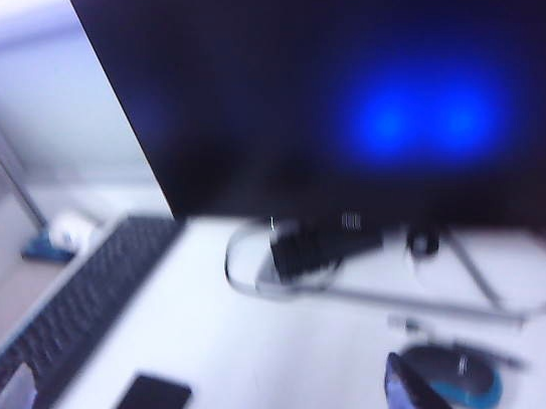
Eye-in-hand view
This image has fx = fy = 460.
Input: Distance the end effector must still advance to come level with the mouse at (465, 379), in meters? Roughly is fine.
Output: 0.21 m
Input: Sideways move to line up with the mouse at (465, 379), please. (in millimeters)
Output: right by 202 mm
